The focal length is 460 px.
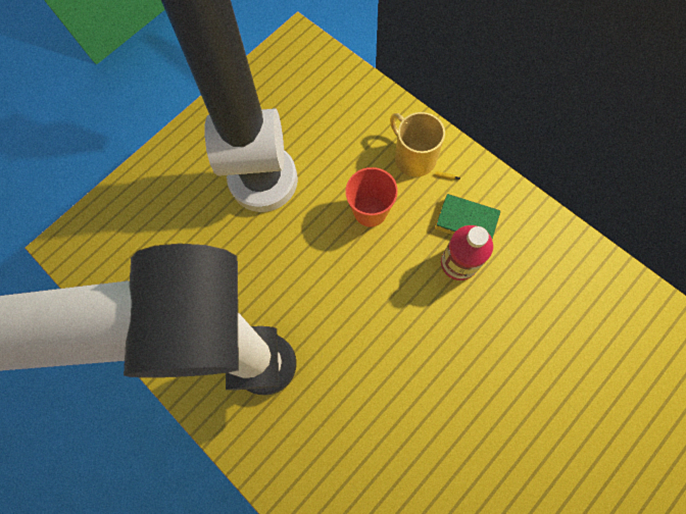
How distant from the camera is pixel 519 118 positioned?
122.9cm

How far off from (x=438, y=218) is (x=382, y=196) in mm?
113

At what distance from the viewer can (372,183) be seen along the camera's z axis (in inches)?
33.48

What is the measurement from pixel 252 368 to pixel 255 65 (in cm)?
70.8

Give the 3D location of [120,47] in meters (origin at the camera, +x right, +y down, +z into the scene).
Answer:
(-1.020, -0.966, 2.105)

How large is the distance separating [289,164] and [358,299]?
0.292m

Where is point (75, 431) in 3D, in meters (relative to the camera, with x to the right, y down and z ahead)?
(-0.944, 0.618, 1.612)

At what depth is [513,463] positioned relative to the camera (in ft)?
2.453

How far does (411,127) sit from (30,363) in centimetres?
72.8

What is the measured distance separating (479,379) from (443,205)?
318mm

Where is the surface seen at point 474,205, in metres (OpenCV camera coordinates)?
(0.245, -0.096, 0.857)

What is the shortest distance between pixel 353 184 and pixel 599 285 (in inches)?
18.76

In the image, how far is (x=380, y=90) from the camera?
3.177 ft

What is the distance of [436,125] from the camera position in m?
0.852

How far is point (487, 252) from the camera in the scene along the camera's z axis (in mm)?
737

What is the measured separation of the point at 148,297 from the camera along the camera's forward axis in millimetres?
312

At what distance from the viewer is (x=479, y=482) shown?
74.1cm

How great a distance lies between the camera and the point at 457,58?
122.6 centimetres
